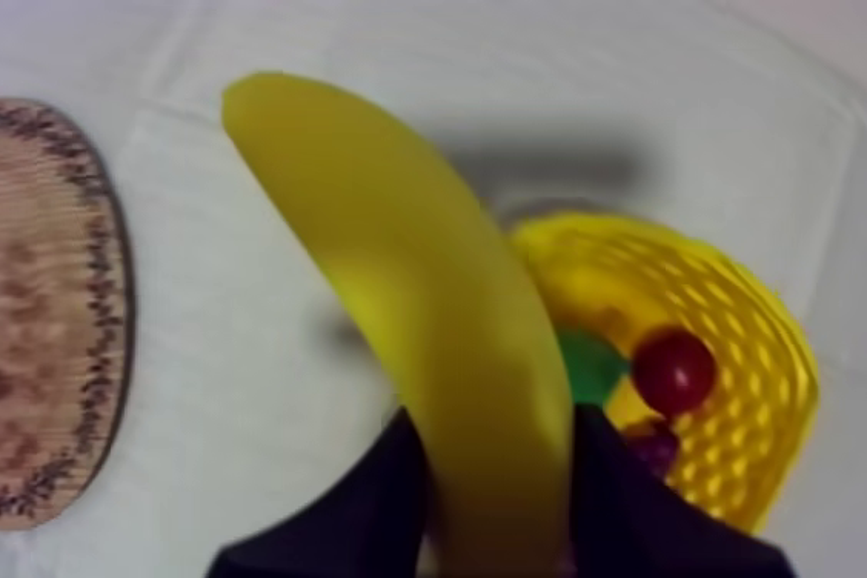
How far does the yellow basket at pixel column 631, row 280 sit from the small red fruit at pixel column 674, row 363?
1. 5.0 centimeters
2. 1.1 centimeters
3. 2.4 centimeters
4. 0.5 centimeters
1

Estimate the camera's range to the small red fruit at pixel column 674, row 363.
1. 18.0 centimeters
2. 30.8 centimeters
2

Set the gripper width for the small red fruit at pixel column 674, row 363: how wide is it?
1. 11.7 centimeters
2. 7.2 centimeters
3. 19.0 centimeters
4. 4.4 centimeters
4

